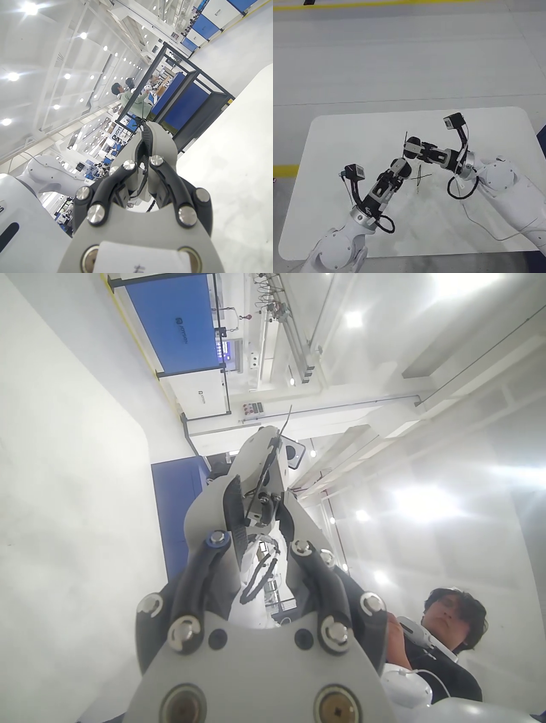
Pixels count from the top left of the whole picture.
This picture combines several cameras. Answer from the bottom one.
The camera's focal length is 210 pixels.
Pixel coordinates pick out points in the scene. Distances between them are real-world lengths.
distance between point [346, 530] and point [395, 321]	639 centimetres
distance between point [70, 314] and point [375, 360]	559 centimetres
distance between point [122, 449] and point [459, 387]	631 centimetres
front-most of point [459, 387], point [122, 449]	Point [122, 449]
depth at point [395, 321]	381 centimetres
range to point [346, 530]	795 centimetres
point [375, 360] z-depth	464 centimetres
